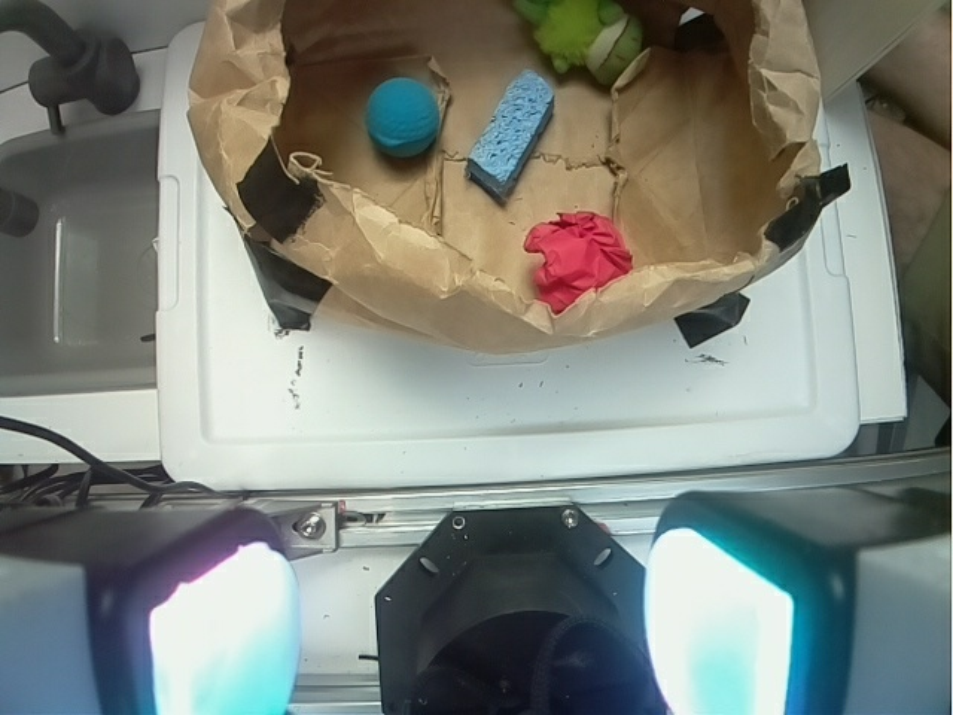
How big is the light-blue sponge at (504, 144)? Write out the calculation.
True span ≈ 7.0 cm
Edge pixels: (482, 187), (540, 78)
Apparent span = √((540 - 482)² + (187 - 78)²) = 123 px
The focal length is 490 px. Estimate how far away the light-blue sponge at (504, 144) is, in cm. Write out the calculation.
Distance = focal length × true span / apparent span = 490 × 7.0 / 123 = 27.9 cm
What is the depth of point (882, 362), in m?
0.27
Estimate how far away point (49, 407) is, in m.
0.31
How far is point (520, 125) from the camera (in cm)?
27.3
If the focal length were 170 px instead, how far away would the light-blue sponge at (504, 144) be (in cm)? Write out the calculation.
Distance = focal length × true span / apparent span = 170 × 7.0 / 123 = 9.7 cm
